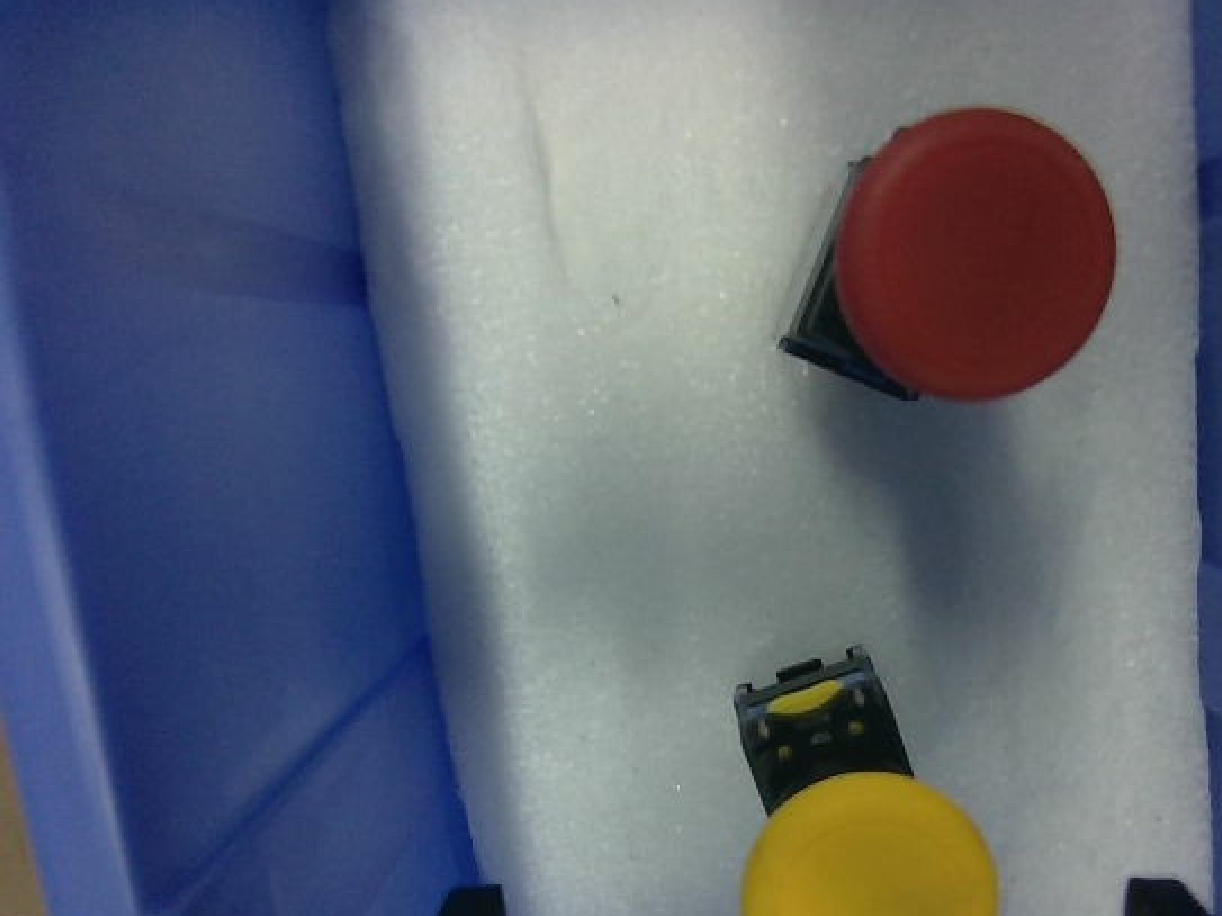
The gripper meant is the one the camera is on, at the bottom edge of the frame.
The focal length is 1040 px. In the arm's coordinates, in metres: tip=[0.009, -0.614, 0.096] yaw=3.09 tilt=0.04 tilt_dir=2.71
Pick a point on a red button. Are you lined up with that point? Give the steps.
Red button: at (982, 253)
Going straight down, the gripper lands at: (807, 911)
Offset right in the image ≈ 0.023 m
Offset up in the image ≈ 0.096 m
Image right, in the arm's axes = (cos(yaw), sin(yaw)) = (cos(3.09), sin(3.09)) = (-0.999, 0.052)
Image up, in the arm's axes = (-sin(yaw), cos(yaw)) = (-0.052, -0.999)
Move = offset right · image right + offset up · image up = 0.023 · (-0.999, 0.052) + 0.096 · (-0.052, -0.999) = (-0.028, -0.095) m
New position = tip + move = (0.009, -0.614) + (-0.028, -0.095) = (-0.019, -0.709) m
Length of the move = √((-0.028)² + (-0.095)²) = 0.099 m
Lined up (within 0.02 m)? 0.099 ≥ 0.02, so no
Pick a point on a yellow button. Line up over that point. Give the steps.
Yellow button: at (872, 894)
Going straight down, the gripper lands at: (807, 911)
Offset right in the image ≈ 0.009 m
Offset up in the image ≈ 0.006 m
Image right, in the arm's axes = (cos(yaw), sin(yaw)) = (cos(3.09), sin(3.09)) = (-0.999, 0.052)
Image up, in the arm's axes = (-sin(yaw), cos(yaw)) = (-0.052, -0.999)
Move = offset right · image right + offset up · image up = 0.009 · (-0.999, 0.052) + 0.006 · (-0.052, -0.999) = (-0.009, -0.006) m
New position = tip + move = (0.009, -0.614) + (-0.009, -0.006) = (0.000, -0.620) m
Length of the move = √((-0.009)² + (-0.006)²) = 0.011 m
Lined up before moving (within 0.02 m)? 0.011 < 0.02, so yes
